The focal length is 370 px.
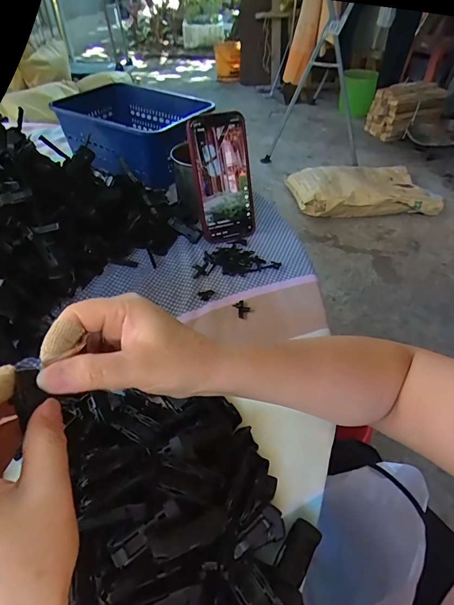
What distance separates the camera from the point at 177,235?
519 mm

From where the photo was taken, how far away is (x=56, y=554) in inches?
6.23

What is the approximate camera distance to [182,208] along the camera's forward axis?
0.57 metres

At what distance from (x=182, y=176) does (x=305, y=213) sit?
162.9cm

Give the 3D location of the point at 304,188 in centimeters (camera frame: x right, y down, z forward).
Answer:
(42.9, -62.6, 205.9)

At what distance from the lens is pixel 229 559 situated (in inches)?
9.44

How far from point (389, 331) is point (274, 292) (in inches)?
47.52

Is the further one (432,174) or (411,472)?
(432,174)

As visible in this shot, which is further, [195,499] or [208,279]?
[208,279]

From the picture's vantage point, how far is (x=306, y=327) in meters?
0.43

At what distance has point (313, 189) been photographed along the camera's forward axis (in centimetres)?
204.3

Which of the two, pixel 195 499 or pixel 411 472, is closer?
pixel 195 499

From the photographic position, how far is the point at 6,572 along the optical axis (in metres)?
0.14

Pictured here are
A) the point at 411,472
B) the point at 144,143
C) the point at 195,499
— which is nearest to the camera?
the point at 195,499

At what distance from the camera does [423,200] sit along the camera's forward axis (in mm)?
2110

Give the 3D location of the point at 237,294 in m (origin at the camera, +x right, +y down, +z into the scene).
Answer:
(0.013, -0.009, 0.448)

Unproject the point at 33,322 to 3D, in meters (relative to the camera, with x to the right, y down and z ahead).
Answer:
(-0.205, 0.021, 0.397)

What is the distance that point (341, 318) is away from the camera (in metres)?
1.54

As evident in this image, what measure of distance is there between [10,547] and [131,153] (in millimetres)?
585

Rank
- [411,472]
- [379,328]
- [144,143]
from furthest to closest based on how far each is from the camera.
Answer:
[379,328] → [144,143] → [411,472]

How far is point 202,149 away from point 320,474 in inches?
15.58

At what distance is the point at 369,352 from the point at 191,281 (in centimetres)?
23.0

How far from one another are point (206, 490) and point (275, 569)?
3.10 inches
